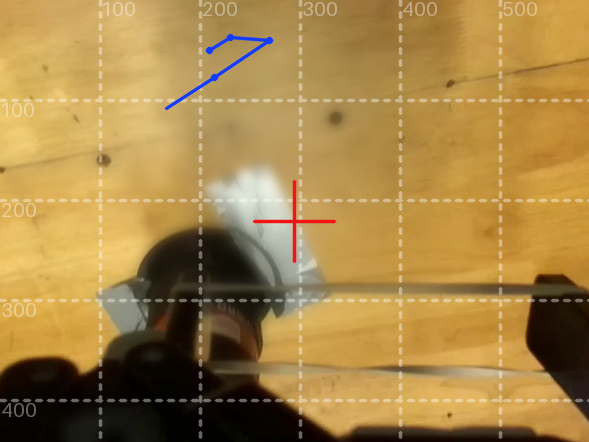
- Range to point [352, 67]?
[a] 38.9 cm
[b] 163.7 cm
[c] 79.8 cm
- a
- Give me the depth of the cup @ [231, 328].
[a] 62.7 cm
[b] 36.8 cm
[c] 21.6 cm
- b
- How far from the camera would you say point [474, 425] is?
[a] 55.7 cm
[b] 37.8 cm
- a
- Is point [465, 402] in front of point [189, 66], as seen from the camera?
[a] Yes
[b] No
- b
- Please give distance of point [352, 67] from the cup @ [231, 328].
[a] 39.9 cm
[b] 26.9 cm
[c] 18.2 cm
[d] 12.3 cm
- c
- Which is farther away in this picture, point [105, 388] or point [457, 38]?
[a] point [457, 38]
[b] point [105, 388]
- a
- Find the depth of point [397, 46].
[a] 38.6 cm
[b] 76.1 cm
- a
